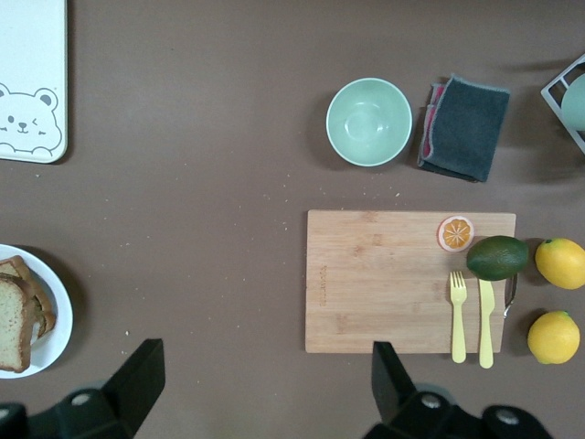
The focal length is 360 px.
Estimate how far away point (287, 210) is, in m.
0.56
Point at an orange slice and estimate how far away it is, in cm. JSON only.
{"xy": [455, 230], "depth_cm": 55.0}
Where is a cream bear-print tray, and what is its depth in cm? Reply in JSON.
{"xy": [33, 25], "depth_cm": 51.8}
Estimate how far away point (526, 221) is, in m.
0.57
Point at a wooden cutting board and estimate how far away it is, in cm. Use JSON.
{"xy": [378, 267], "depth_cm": 56.2}
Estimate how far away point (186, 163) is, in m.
0.55
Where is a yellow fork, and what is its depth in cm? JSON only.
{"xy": [458, 283], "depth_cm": 55.8}
